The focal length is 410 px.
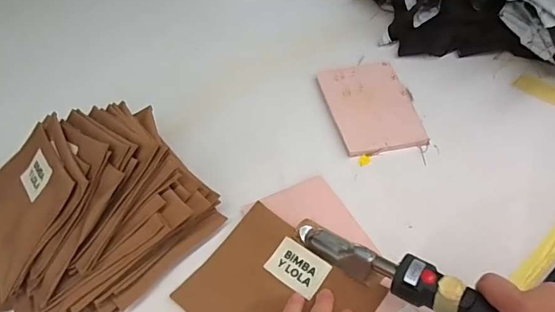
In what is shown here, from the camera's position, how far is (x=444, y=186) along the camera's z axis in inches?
18.85

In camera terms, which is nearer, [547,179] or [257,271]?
[257,271]

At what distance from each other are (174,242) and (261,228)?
0.09m

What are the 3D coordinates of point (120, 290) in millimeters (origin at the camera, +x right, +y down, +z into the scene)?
(-151, 129, 396)

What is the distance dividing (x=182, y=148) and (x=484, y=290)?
1.222ft

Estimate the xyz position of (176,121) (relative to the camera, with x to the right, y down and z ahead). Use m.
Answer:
(-0.142, -0.049, 0.575)

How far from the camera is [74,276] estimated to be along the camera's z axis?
0.38 m

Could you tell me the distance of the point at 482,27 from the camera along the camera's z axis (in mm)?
601

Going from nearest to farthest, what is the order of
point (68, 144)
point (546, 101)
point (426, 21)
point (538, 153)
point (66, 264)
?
point (66, 264)
point (68, 144)
point (538, 153)
point (546, 101)
point (426, 21)

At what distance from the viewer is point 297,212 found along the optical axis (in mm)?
458

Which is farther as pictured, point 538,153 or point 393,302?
point 538,153

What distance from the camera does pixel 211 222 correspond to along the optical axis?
1.511 ft

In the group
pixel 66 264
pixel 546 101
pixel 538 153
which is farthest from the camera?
pixel 546 101

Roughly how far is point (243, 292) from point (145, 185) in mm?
143

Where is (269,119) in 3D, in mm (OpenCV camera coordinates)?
(-11, -51, 577)

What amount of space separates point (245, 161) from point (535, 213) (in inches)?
13.24

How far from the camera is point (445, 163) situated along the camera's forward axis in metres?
0.50

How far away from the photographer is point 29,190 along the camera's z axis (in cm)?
45.2

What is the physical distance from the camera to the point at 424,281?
0.34 meters

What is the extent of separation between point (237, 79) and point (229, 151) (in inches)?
6.66

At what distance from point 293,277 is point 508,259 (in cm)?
21.5

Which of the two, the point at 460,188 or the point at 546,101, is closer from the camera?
the point at 460,188

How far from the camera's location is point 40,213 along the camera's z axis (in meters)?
0.43
